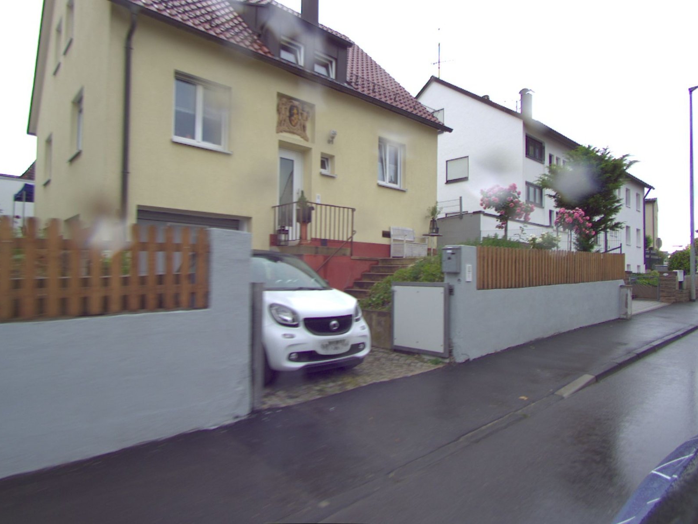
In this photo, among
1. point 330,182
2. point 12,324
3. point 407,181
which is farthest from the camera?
point 407,181

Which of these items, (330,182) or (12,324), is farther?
(330,182)

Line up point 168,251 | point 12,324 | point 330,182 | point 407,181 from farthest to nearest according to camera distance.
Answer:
point 407,181
point 330,182
point 168,251
point 12,324

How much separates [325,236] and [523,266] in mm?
4655

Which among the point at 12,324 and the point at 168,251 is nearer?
the point at 12,324

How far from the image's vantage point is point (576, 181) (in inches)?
453

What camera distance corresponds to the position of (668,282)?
16557 millimetres

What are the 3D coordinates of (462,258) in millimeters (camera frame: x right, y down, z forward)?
(1627, -48, 6391)

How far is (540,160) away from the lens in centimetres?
2109

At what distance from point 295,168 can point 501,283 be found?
5.66 metres

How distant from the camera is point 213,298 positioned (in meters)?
3.63

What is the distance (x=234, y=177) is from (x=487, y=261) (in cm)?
531

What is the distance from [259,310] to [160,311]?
1.59 metres

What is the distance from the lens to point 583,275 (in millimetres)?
9708

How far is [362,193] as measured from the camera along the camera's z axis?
38.2ft

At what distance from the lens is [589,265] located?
9.96 metres

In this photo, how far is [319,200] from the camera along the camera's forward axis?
1063 centimetres

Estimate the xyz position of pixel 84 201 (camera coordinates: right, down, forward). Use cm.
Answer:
(-529, -115, 830)

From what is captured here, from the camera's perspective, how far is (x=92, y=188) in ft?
25.6

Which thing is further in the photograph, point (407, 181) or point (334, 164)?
point (407, 181)

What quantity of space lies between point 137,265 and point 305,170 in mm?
7794

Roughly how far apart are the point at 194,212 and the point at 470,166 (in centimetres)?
1633

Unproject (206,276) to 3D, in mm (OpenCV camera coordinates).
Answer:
(-1204, 120, 3584)
